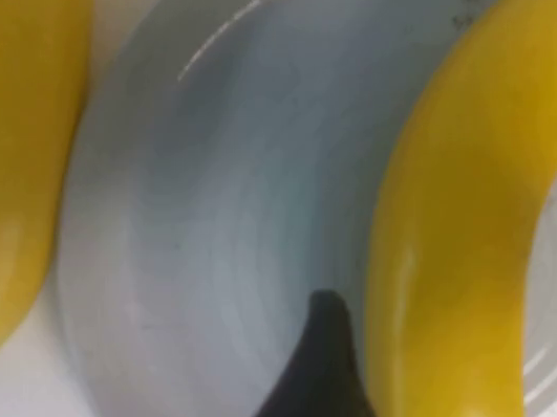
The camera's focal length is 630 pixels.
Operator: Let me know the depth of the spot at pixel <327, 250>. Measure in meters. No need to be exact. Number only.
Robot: 0.18
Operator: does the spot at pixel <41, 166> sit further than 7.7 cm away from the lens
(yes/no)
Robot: yes
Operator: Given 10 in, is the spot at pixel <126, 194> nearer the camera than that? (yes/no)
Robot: yes
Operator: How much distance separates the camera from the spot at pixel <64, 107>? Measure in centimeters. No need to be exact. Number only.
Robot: 16
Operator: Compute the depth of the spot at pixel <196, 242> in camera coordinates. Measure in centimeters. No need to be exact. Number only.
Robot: 17
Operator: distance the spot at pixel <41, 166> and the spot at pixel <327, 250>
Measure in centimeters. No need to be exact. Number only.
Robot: 8
